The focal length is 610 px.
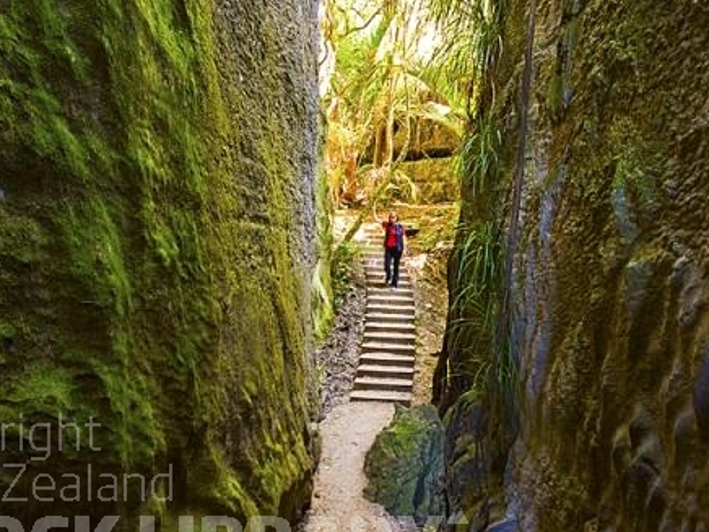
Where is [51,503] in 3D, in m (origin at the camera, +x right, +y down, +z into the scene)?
(-1.01, 0.79, 2.04)

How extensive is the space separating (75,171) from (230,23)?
5.88 feet

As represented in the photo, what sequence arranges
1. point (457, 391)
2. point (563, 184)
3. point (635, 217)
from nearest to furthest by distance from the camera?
point (635, 217), point (563, 184), point (457, 391)

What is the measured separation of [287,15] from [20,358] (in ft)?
12.6

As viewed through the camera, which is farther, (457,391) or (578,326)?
(457,391)

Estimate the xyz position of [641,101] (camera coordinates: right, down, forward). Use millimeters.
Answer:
(979, -560, 2057)

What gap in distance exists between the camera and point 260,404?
3.81 metres

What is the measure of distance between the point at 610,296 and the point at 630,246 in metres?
0.23

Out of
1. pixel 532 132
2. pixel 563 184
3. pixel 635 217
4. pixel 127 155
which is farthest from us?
pixel 532 132

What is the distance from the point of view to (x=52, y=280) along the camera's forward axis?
6.79ft

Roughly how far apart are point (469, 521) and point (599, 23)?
2925 mm

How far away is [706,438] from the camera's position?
1473mm

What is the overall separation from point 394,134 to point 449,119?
8.23 ft

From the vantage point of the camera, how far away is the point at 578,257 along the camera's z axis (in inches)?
101

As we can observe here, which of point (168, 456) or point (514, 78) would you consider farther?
point (514, 78)

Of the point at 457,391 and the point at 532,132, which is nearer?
the point at 532,132

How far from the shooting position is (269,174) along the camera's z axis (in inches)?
169

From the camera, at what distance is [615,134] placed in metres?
2.27

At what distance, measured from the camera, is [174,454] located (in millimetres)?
2649

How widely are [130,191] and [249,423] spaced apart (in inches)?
68.3

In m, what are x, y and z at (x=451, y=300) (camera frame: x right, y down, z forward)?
(0.93, 0.33, 5.85)

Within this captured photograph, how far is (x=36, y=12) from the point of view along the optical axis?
204 centimetres

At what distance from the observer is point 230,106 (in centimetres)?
349
